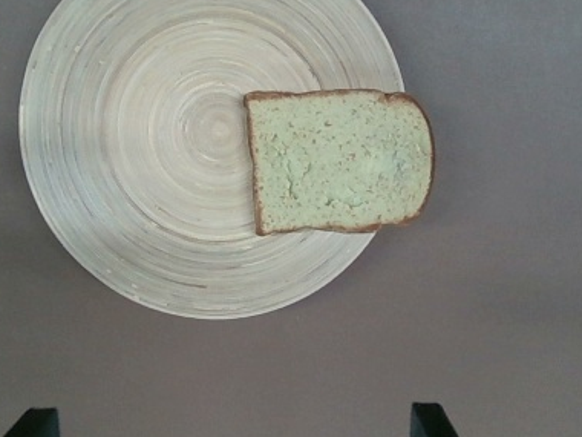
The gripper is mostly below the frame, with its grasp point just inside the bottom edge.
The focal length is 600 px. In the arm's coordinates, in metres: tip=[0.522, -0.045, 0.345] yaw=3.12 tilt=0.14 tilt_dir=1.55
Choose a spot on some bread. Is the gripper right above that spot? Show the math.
Bread: at (343, 158)
Going straight down, the gripper lands at: (262, 179)
Error right in the picture ≈ 0.064 m
Error up in the picture ≈ 0.018 m
Picture right, in the arm's axes = (cos(yaw), sin(yaw)) = (cos(3.12), sin(3.12)) = (-1.000, 0.022)
Picture up, in the arm's axes = (-sin(yaw), cos(yaw)) = (-0.022, -1.000)
Move = error right * picture right + error up * picture up = 0.064 * (-1.000, 0.022) + 0.018 * (-0.022, -1.000) = (-0.064, -0.017) m
Goal = tip + move = (0.522, -0.045) + (-0.064, -0.017) = (0.458, -0.062) m
Length of the move = sqrt((-0.064)^2 + (-0.017)^2) = 0.066 m
Lined up (within 0.02 m)? 0.066 >= 0.02, so no
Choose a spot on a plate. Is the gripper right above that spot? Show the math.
Plate: at (195, 20)
Going straight down, the gripper lands at: (262, 179)
Error right in the picture ≈ -0.049 m
Error up in the picture ≈ 0.124 m
Picture right, in the arm's axes = (cos(yaw), sin(yaw)) = (cos(3.12), sin(3.12)) = (-1.000, 0.022)
Picture up, in the arm's axes = (-sin(yaw), cos(yaw)) = (-0.022, -1.000)
Move = error right * picture right + error up * picture up = -0.049 * (-1.000, 0.022) + 0.124 * (-0.022, -1.000) = (0.046, -0.125) m
Goal = tip + move = (0.522, -0.045) + (0.046, -0.125) = (0.568, -0.170) m
Length of the move = sqrt(0.046^2 + (-0.125)^2) = 0.133 m
Lined up (within 0.02 m)? 0.133 >= 0.02, so no
